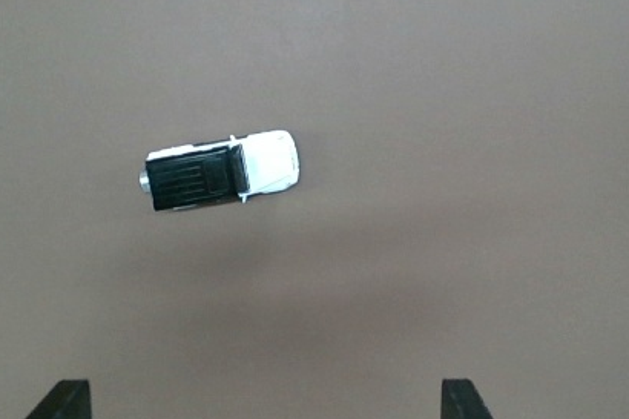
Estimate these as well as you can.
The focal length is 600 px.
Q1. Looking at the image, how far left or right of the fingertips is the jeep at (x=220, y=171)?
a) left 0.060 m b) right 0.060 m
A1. a

